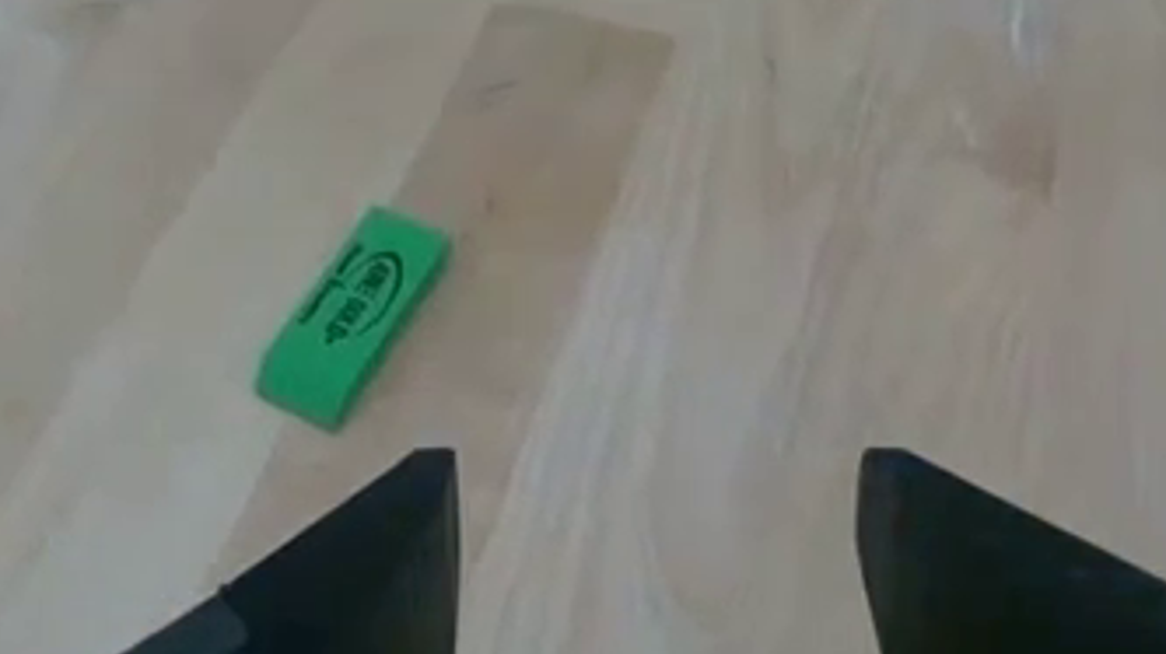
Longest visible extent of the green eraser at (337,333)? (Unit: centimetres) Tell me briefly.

The longest visible dimension of the green eraser at (337,333) is 4.9 cm.

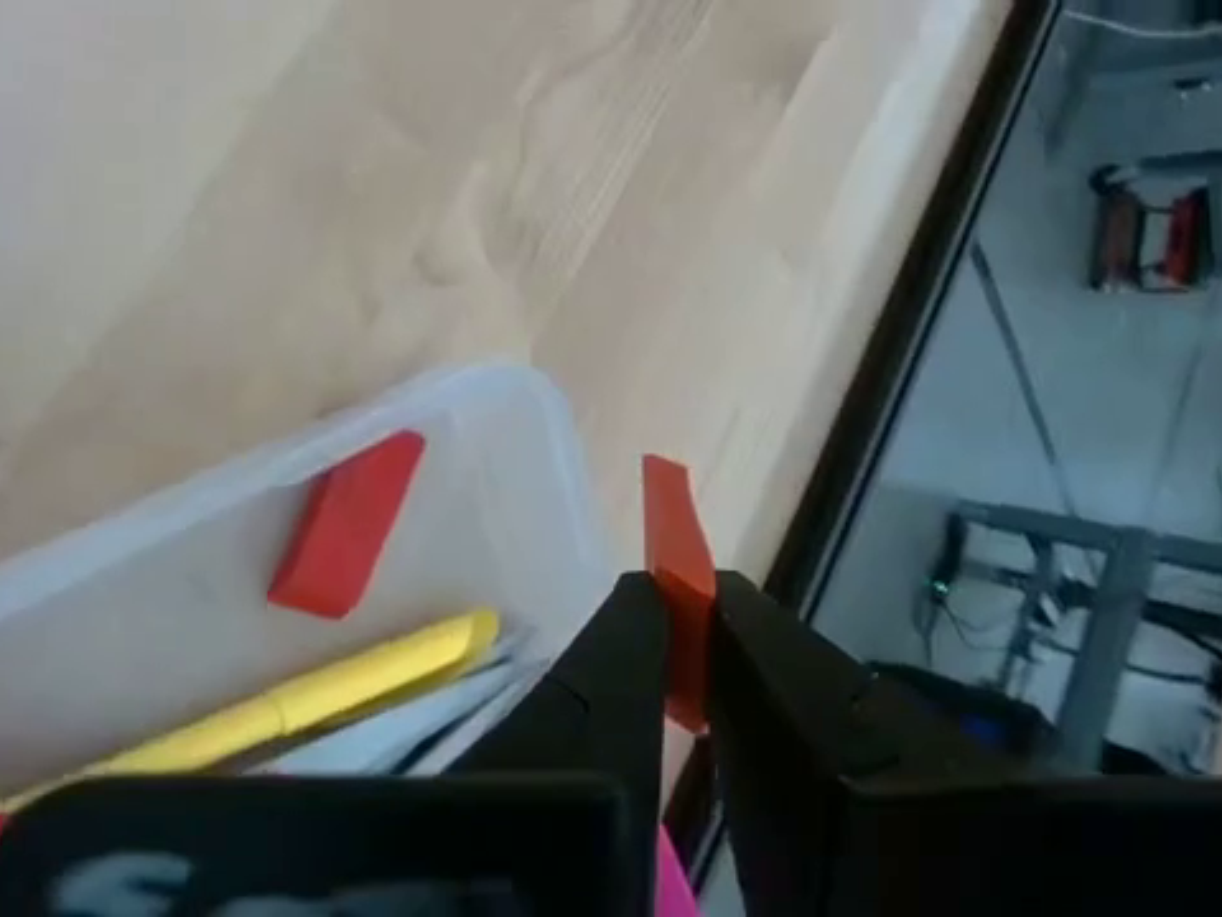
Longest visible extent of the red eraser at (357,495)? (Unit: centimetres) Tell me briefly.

The longest visible dimension of the red eraser at (357,495) is 4.3 cm.

